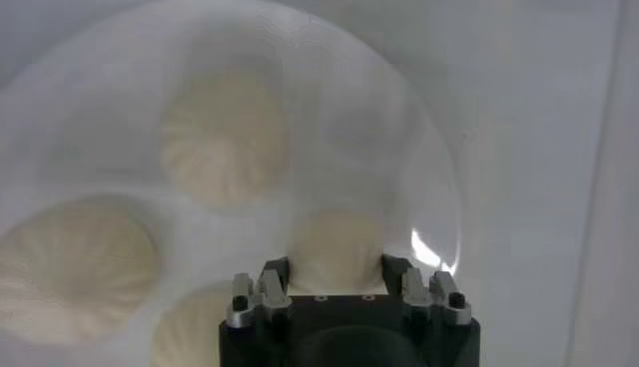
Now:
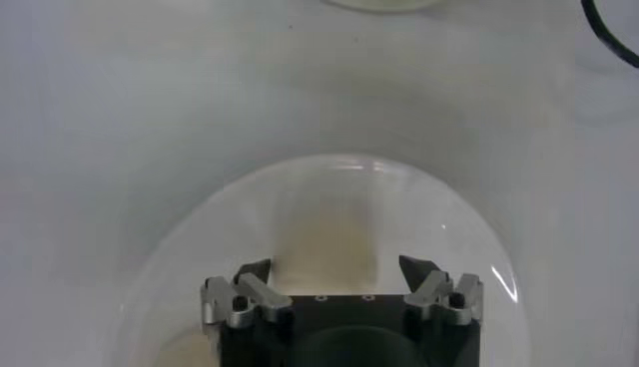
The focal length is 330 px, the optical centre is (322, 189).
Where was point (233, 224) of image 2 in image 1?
[107, 79]
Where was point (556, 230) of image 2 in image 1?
[497, 120]
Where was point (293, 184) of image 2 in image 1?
[178, 33]
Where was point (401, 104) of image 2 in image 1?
out of view
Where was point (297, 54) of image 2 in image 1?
out of view
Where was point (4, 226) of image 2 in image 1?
out of view
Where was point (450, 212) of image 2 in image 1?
[370, 80]
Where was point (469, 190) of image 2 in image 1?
[399, 66]
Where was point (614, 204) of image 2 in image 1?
[562, 96]
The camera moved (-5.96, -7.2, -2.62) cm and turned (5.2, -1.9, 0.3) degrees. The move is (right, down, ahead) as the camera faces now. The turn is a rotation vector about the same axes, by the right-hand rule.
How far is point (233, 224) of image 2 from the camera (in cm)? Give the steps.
Match in image 1: (107, 79)
Lens distortion: small
Without the rotation = (107, 79) rotated by (-5.2, 1.9, -0.3) degrees = (127, 114)
Shift in y = 114 - 224 = -110 px
Pixels from centre = 114 - 189 = -75 px
Depth = (focal length * move down - pixels from centre * move ahead) / shift = (330 * (-7.2) - (-75) * (-2.62)) / (-110) = (-2376 - 196.5) / (-110) = -2572.5 / (-110) = 23.4 cm
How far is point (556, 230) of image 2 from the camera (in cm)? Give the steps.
Match in image 1: (497, 120)
Lens distortion: small
Without the rotation = (497, 120) rotated by (-5.2, 1.9, -0.3) degrees = (508, 149)
Shift in y = 149 - 230 = -81 px
Pixels from centre = 149 - 189 = -40 px
Depth = (focal length * move down - pixels from centre * move ahead) / shift = (330 * (-7.2) - (-40) * (-2.62)) / (-81) = (-2376 - 104.8) / (-81) = -2480.8 / (-81) = 30.6 cm
